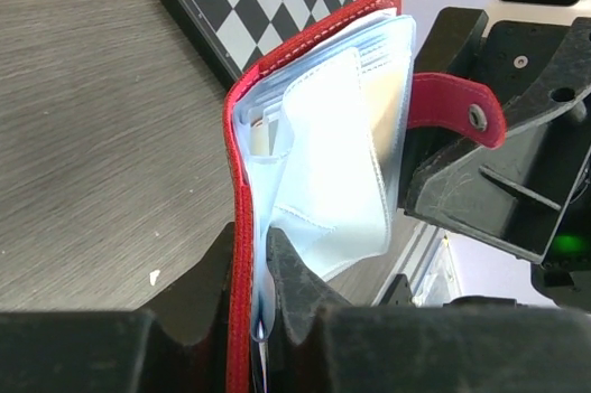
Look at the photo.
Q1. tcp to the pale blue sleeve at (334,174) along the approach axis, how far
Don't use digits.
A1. twelve millimetres

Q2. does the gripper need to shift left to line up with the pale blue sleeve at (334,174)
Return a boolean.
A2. false

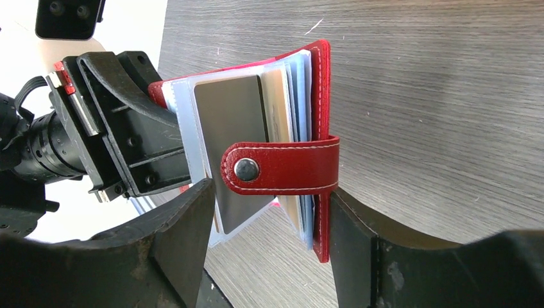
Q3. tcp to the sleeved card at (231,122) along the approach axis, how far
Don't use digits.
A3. fifteen millimetres

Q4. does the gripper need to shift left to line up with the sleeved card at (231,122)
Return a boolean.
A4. true

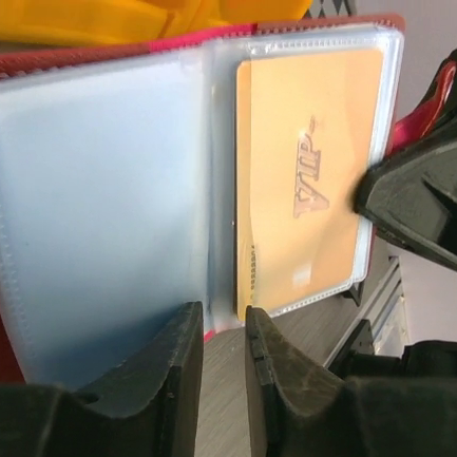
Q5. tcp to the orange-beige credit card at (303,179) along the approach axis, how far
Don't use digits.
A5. twenty-eight millimetres

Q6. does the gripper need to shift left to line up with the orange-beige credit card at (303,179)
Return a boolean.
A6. false

